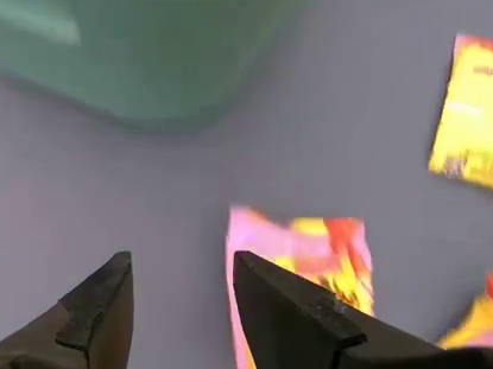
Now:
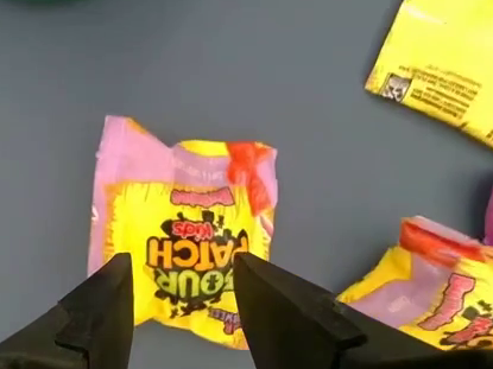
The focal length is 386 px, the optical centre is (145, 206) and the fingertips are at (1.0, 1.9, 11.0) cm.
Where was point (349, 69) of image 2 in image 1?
[411, 154]
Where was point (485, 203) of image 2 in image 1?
out of view
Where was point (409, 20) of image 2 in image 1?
[453, 113]
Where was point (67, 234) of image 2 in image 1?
[205, 301]
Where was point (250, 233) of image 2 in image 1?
[357, 293]
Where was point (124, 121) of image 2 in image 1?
[244, 209]
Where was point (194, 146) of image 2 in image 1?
[301, 224]
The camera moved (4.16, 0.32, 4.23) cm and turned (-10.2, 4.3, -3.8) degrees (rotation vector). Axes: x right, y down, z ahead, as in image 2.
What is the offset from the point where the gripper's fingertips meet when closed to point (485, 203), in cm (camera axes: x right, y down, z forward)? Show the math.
In image 1: out of view, so can't triangulate
Estimated depth ≈ 15.7 cm
Right of the camera ≈ 14.0 cm
Down from the camera ≈ -0.1 cm
Offset = (right, down, depth) - fingertips = (14.0, -0.1, 15.7) - (1.0, 1.9, 11.0) = (13.0, -2.0, 4.7) cm
Between the fingers? no
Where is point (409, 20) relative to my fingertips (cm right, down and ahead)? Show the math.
In image 1: (453, 113)
Lens distortion: small
Without the rotation = (453, 113) rotated by (10.2, -4.3, 3.8) degrees = (431, 64)
Disparity in y = 64 - 20 = 44 px
Pixels from centre = 64 - 206 = -142 px
Depth = (focal length × move down - pixels from centre × move ahead) / disparity = (386 × 0.32 - (-142) × 4.23) / 44 = (123.52 - (-600.66)) / 44 = 724.18 / 44 = 16.5 cm
Right of the camera ≈ 11.4 cm
Down from the camera ≈ -8.1 cm
Offset = (right, down, depth) - fingertips = (11.4, -8.1, 16.5) - (1.0, 1.9, 11.0) = (10.4, -10.0, 5.5) cm
Between the fingers? no
